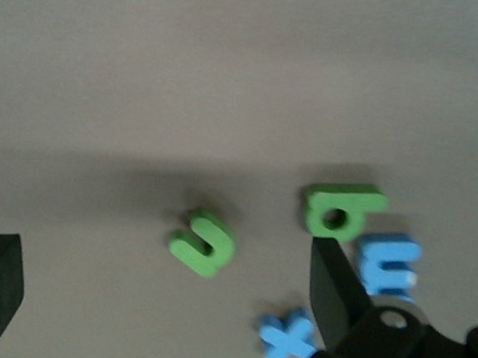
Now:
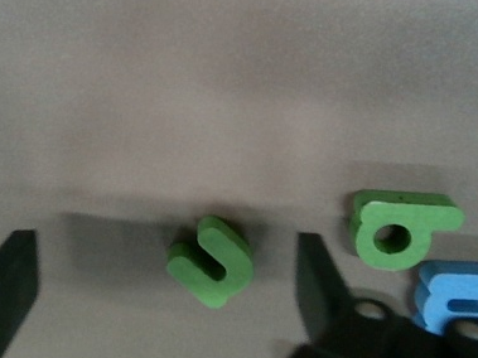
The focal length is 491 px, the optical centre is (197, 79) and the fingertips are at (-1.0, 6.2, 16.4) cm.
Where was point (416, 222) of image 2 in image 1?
[352, 206]
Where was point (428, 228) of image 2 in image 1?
[361, 210]
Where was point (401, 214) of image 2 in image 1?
[341, 201]
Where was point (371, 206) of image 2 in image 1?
[318, 196]
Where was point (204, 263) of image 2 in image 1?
[197, 243]
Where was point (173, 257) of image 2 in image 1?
[172, 240]
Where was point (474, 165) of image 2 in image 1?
[394, 162]
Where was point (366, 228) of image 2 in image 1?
[315, 212]
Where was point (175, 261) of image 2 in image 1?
[174, 242]
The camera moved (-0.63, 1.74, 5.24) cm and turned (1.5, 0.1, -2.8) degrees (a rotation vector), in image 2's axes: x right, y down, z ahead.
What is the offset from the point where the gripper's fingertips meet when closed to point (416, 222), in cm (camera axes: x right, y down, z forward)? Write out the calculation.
Match in image 1: (352, 206)
Lens distortion: small
Corrected for the turn = (352, 206) rotated by (-1.5, -0.1, 2.8) degrees = (345, 227)
Parallax in x = 345 - 416 = -71 px
Pixels from centre = 345 - 197 = 148 px
Depth = (focal length * move right - pixels from centre * move ahead) / parallax = (491 * (-0.63) - 148 * 5.24) / (-71) = (-309.33 - 775.52) / (-71) = -1084.85 / (-71) = 15.3 cm
Right of the camera = (x - centre x) * depth / focal length = (416 - 197) * 15.3 / 491 = 6.8 cm
Down from the camera = (y - centre y) * depth / focal length = (222 - 79) * 15.3 / 491 = 4.5 cm
From the fingertips = (right, down, depth) - fingertips = (6.8, 4.5, 15.3) - (-1.0, 6.2, 16.4) = (7.8, -1.7, -1.1) cm
Between the fingers? no
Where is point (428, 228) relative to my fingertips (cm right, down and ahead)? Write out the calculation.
Match in image 1: (361, 210)
Lens distortion: small
Corrected for the turn = (361, 210) rotated by (-1.5, -0.1, 2.8) degrees = (354, 232)
Parallax in x = 354 - 428 = -74 px
Pixels from centre = 354 - 197 = 157 px
Depth = (focal length * move right - pixels from centre * move ahead) / parallax = (491 * (-0.63) - 157 * 5.24) / (-74) = (-309.33 - 822.68) / (-74) = -1132.01 / (-74) = 15.3 cm
Right of the camera = (x - centre x) * depth / focal length = (428 - 197) * 15.3 / 491 = 7.2 cm
Down from the camera = (y - centre y) * depth / focal length = (228 - 79) * 15.3 / 491 = 4.6 cm
From the fingertips = (right, down, depth) - fingertips = (7.2, 4.6, 15.3) - (-1.0, 6.2, 16.4) = (8.2, -1.6, -1.1) cm
Between the fingers? no
